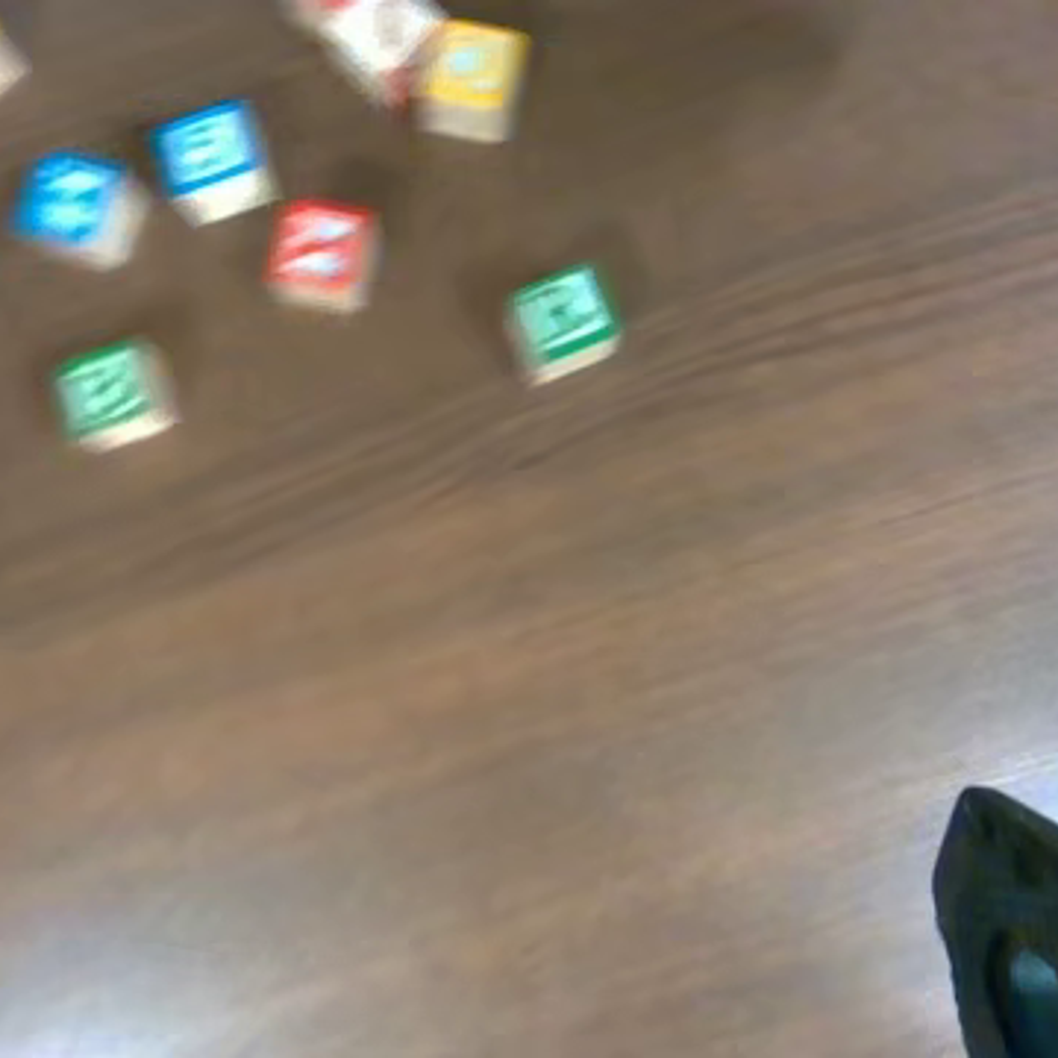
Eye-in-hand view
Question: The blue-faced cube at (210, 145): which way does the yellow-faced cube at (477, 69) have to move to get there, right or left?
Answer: Left

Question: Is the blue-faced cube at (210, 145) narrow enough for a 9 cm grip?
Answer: Yep

